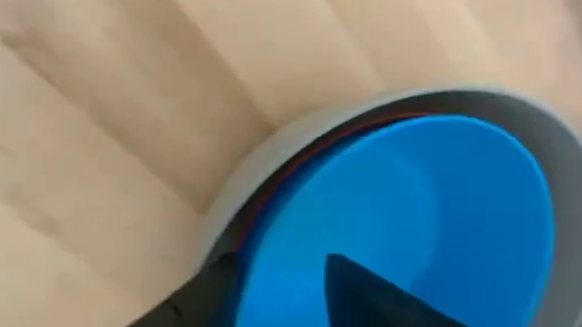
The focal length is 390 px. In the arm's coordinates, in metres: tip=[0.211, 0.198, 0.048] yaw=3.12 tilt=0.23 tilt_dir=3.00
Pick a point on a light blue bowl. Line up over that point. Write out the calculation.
Light blue bowl: pixel (424, 211)
Spot straight below the gripper: (245, 187)
Error right in the picture ≈ 0.063 m
Error up in the picture ≈ -0.002 m
Picture right, in the arm's axes = (cos(yaw), sin(yaw)) = (cos(3.12), sin(3.12)) = (-1.000, 0.022)
Picture up, in the arm's axes = (-sin(yaw), cos(yaw)) = (-0.022, -1.000)
Move = error right · picture right + error up · picture up = 0.063 · (-1.000, 0.022) + (-0.002) · (-0.022, -1.000) = (-0.063, 0.003) m
Target = tip + move = (0.211, 0.198) + (-0.063, 0.003) = (0.148, 0.201) m
Length of the move = √((-0.063)² + 0.003²) = 0.063 m
Lined up before moving (within 0.02 m)? 0.063 ≥ 0.02, so no
